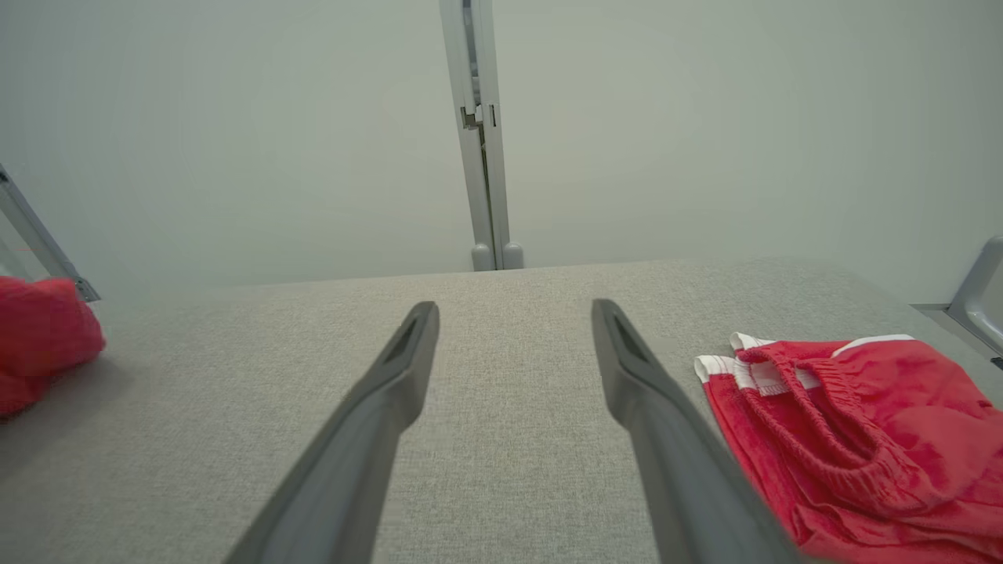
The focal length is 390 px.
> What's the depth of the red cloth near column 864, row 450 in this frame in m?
Approximately 0.189 metres.
